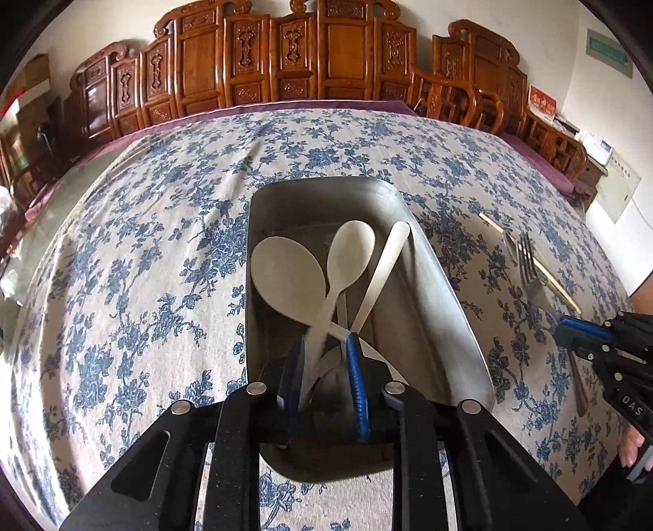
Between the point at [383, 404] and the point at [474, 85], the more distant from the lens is the point at [474, 85].
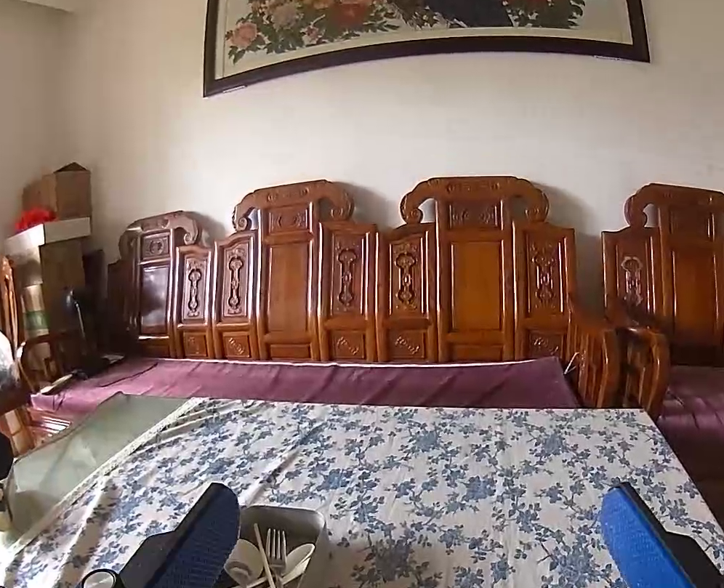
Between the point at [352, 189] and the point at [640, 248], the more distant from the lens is the point at [352, 189].
